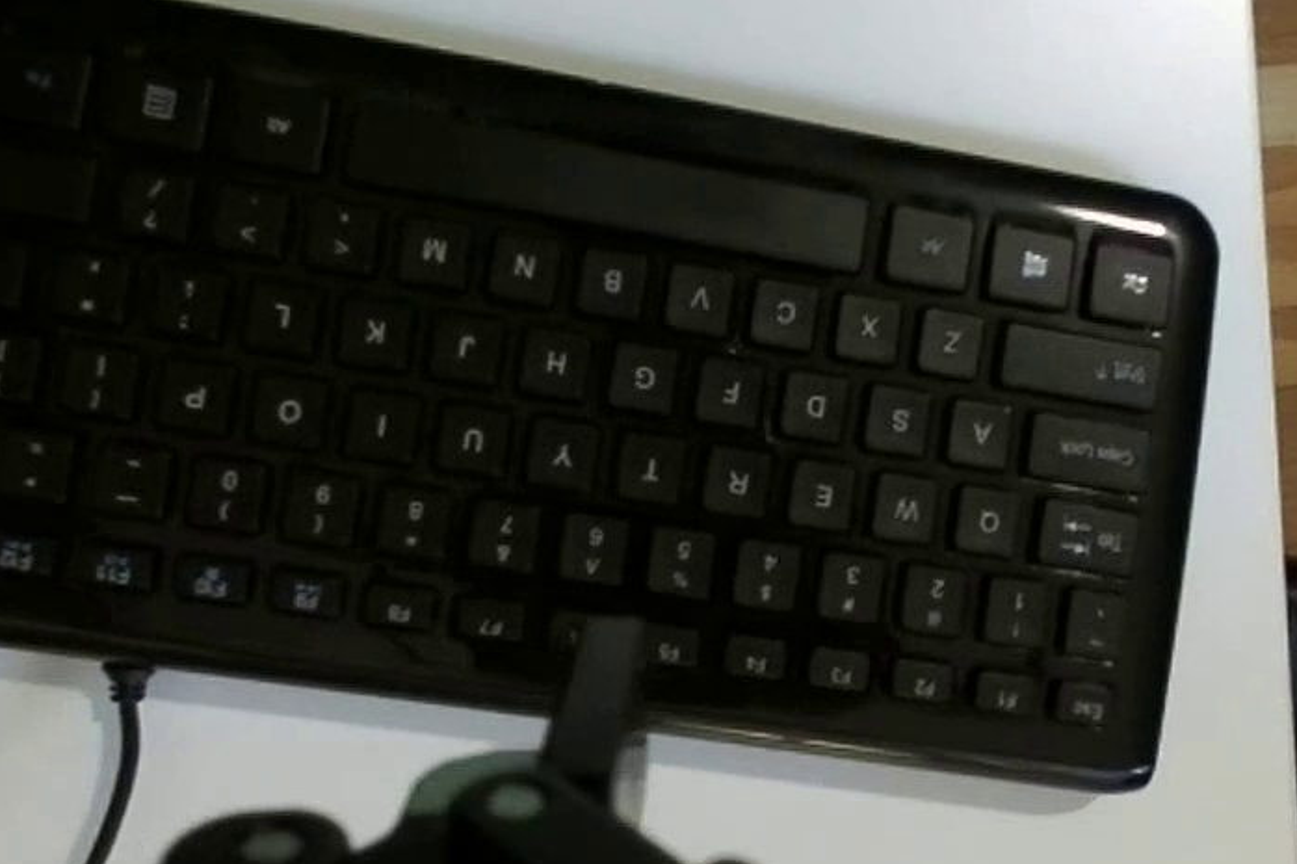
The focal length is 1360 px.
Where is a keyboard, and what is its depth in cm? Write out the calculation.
Position in the image: (136, 326)
Endpoints: (301, 680), (390, 43)
Apparent span = √((390 - 301)² + (680 - 43)²) = 643 px
Actual span ≈ 13.7 cm
Depth = focal length × actual span / apparent span = 1360 × 13.7 / 643 = 29.0 cm
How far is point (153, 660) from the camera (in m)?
0.285
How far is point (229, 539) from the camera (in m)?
0.284
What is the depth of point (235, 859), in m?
0.104
